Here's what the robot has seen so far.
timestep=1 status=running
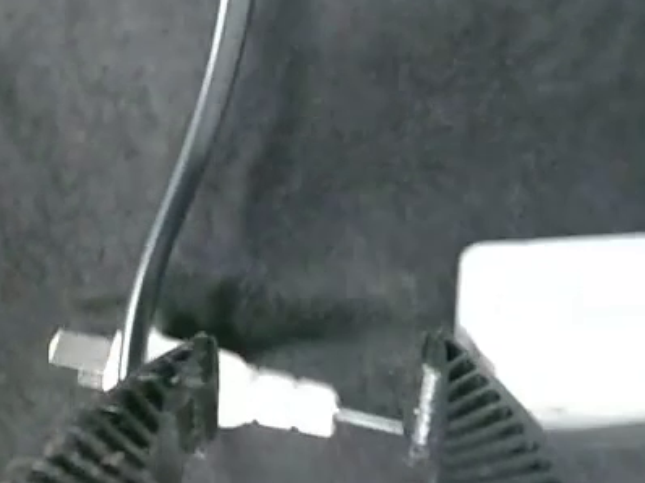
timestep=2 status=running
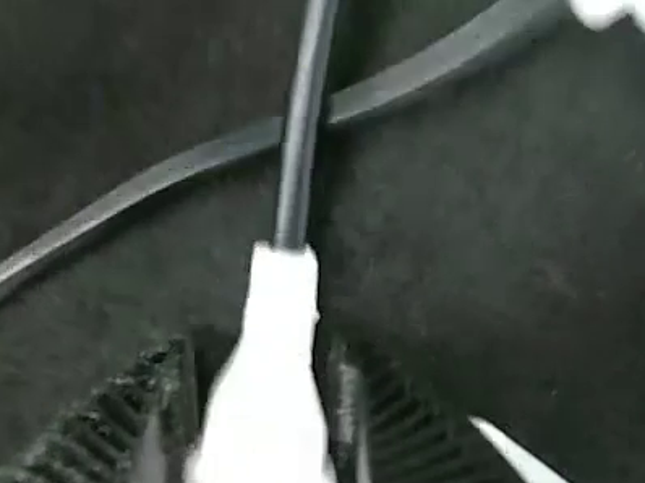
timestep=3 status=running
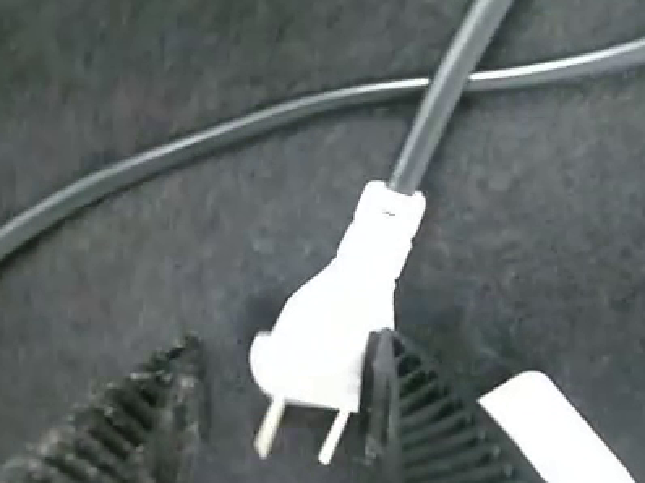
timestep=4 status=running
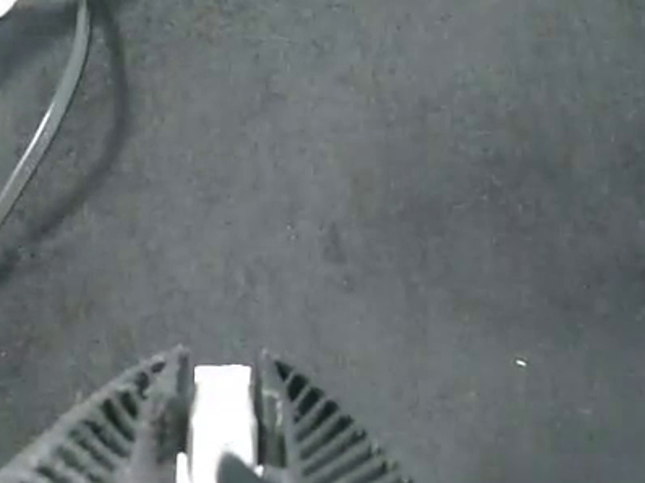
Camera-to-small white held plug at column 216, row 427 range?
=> 11.6 centimetres
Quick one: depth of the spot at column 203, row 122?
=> 22.3 centimetres
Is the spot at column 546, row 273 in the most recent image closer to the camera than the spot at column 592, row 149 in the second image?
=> nope
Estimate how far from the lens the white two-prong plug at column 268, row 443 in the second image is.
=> 11.4 centimetres
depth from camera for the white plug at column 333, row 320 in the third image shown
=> 13.1 centimetres
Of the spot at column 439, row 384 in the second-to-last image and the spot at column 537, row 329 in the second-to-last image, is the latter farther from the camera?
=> yep
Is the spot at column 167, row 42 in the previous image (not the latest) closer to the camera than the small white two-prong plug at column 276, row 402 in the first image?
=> yep
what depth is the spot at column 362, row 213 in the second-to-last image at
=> 12.8 centimetres
